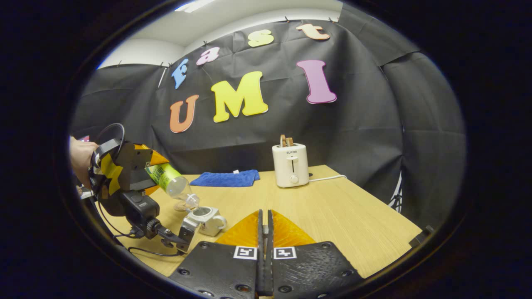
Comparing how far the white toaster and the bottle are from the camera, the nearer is the bottle.
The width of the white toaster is 120 mm.
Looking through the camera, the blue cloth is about 608 mm away.
